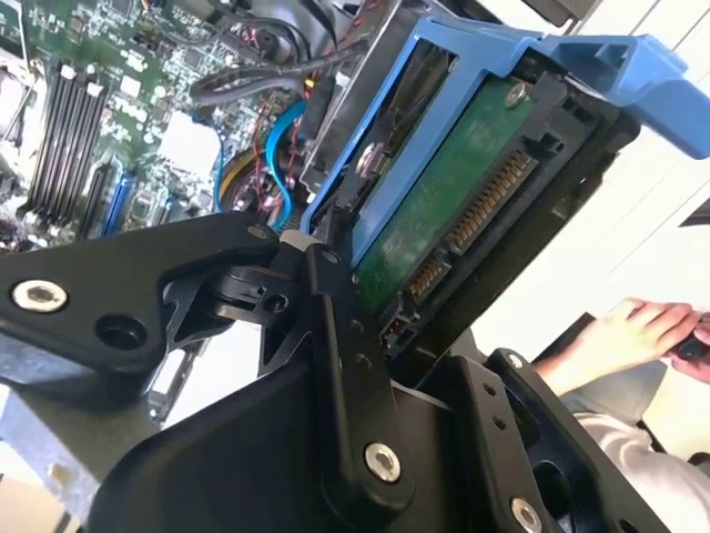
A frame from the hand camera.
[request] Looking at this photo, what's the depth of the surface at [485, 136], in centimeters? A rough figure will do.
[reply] 10
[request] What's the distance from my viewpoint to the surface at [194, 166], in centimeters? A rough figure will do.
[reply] 38
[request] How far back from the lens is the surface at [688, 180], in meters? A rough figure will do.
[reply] 0.40
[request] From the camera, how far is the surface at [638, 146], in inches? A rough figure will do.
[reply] 15
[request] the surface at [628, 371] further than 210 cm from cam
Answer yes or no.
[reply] No
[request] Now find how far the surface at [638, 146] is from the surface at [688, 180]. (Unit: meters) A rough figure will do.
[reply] 0.07
